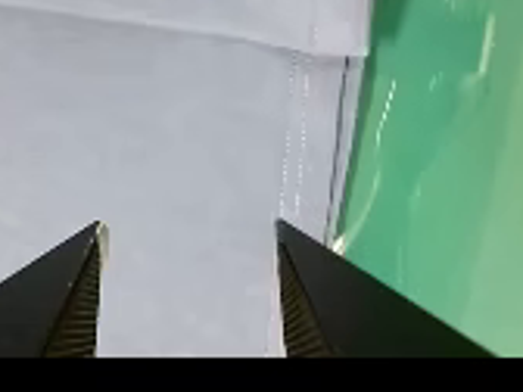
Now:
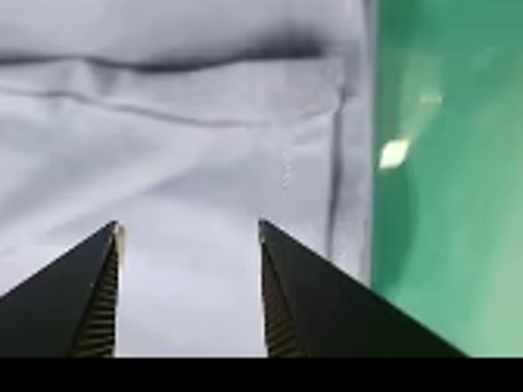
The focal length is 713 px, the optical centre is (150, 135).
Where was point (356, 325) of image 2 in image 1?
on the gripper
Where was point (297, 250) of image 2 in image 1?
on the gripper
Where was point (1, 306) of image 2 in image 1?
on the gripper
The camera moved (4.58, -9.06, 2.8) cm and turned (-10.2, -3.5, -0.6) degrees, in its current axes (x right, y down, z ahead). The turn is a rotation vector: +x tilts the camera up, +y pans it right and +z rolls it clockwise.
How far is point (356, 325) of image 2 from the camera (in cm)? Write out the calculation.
Same point in image 1: it moves with the camera, so can't triangulate
Depth ≈ 11.1 cm
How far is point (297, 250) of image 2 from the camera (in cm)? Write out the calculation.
Same point in image 1: it moves with the camera, so can't triangulate
Depth ≈ 14.5 cm
